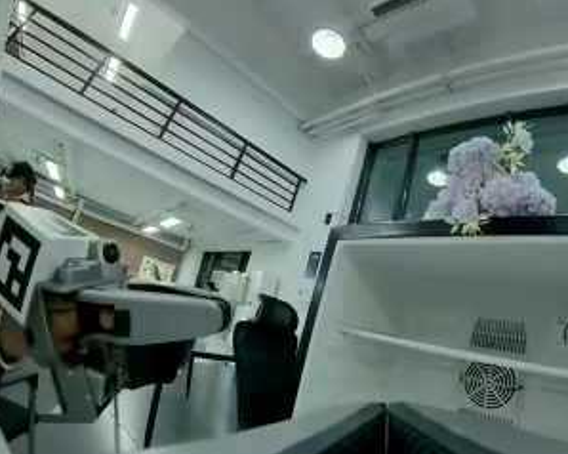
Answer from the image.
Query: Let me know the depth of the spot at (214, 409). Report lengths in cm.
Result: 264.0 centimeters
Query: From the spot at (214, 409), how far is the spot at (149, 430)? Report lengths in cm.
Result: 129.6 centimeters
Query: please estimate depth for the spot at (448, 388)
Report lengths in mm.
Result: 358 millimeters
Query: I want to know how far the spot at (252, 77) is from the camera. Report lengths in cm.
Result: 518.0 centimeters
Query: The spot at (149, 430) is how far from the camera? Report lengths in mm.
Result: 1503 millimeters
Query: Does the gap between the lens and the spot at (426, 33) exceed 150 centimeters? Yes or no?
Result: yes
